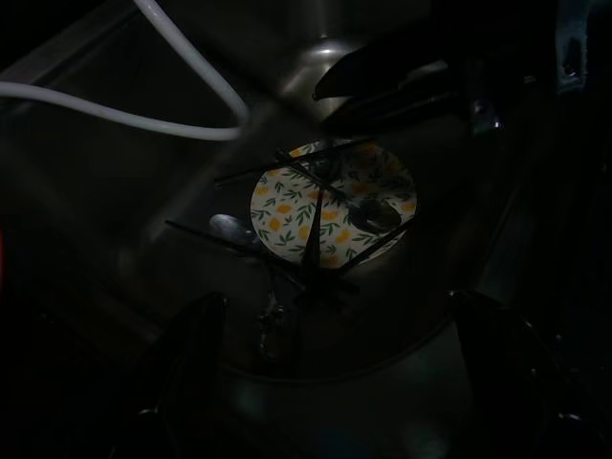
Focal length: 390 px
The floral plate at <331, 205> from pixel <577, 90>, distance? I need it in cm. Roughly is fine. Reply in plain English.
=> 28cm
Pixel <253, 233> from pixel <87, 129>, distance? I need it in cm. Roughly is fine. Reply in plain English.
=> 18cm
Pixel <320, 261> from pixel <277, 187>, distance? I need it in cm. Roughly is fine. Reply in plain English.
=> 11cm
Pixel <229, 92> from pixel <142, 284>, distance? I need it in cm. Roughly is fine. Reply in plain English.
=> 21cm
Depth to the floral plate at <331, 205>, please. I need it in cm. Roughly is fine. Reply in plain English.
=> 43cm.
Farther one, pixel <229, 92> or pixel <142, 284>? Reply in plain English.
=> That's pixel <142, 284>.
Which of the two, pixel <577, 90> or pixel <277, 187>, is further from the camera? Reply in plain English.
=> That would be pixel <277, 187>.
